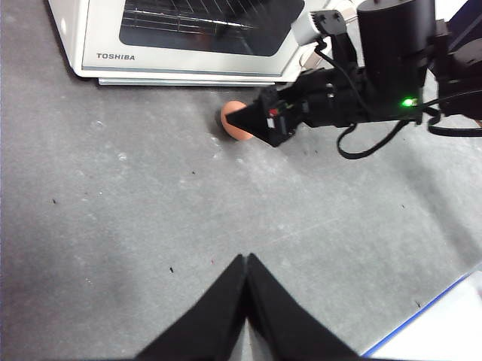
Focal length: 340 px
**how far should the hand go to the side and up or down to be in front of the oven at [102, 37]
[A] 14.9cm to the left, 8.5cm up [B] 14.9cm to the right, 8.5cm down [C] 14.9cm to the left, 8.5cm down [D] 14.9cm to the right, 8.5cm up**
A

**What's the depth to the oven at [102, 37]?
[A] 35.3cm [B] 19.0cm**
A

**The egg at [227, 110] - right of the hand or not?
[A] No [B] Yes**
A

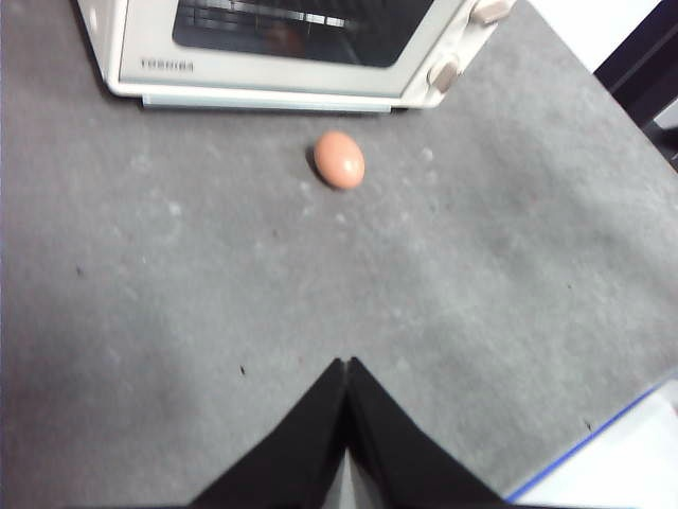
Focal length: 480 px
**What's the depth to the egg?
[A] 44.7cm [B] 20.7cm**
A

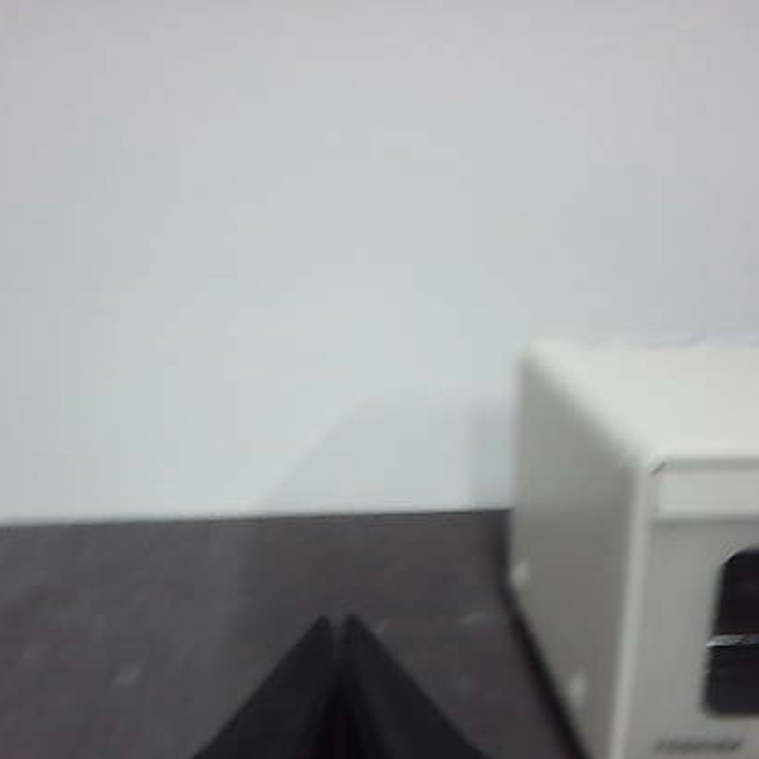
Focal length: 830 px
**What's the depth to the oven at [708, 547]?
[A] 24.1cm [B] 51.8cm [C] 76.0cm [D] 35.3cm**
D

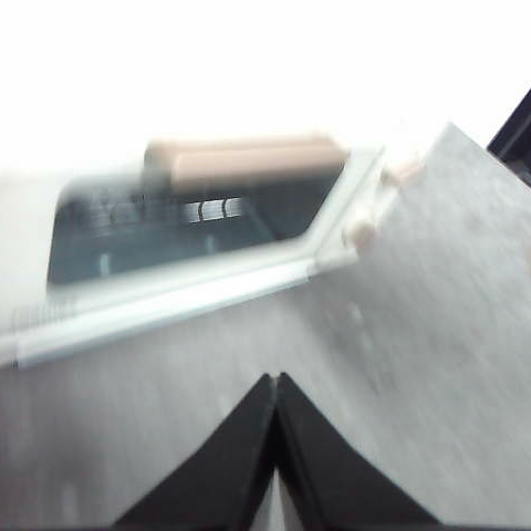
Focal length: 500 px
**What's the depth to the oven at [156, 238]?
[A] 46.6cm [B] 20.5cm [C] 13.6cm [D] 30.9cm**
A

